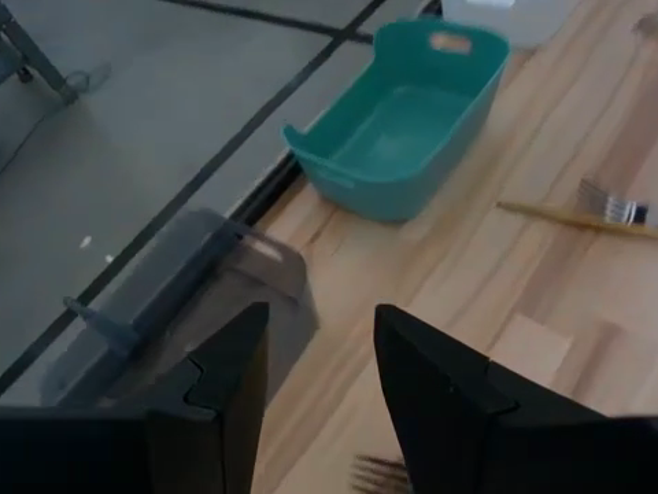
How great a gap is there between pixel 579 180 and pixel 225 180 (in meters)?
1.453

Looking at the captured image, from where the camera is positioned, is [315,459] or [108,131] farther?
[108,131]

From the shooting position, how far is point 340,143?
482mm

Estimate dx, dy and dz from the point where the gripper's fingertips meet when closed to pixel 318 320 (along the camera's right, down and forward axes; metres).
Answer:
(-0.010, 0.044, 0.278)

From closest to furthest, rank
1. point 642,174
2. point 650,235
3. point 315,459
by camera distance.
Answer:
1. point 315,459
2. point 650,235
3. point 642,174

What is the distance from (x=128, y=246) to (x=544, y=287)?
1.567 m

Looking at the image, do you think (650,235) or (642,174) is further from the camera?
(642,174)

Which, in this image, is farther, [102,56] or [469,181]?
[102,56]

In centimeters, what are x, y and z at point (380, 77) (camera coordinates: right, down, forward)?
(5.5, -18.6, 49.6)

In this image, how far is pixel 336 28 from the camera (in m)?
2.125

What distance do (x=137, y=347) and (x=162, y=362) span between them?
1.06 inches

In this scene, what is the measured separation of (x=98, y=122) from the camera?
213.0 centimetres

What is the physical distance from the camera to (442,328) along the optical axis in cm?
36.1

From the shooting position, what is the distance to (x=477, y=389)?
0.220 feet

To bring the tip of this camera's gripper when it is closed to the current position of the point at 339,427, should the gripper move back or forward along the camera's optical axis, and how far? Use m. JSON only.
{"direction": "forward", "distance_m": 0.224}

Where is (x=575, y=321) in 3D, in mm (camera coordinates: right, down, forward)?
(181, 56, 344)

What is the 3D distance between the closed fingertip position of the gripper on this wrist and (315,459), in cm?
25.4

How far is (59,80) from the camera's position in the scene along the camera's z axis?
2264 millimetres

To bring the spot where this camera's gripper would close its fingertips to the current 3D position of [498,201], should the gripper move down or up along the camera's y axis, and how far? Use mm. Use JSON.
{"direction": "up", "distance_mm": 62}

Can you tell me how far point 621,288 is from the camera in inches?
13.81

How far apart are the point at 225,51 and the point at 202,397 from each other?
2458 mm

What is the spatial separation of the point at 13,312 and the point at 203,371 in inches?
74.89

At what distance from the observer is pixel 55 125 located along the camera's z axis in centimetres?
220.7

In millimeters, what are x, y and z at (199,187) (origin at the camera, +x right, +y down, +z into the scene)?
(-515, -236, 1719)

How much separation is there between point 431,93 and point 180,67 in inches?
82.89

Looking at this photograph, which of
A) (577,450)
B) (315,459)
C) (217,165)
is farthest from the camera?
(217,165)

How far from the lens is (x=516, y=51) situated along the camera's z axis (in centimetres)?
51.8
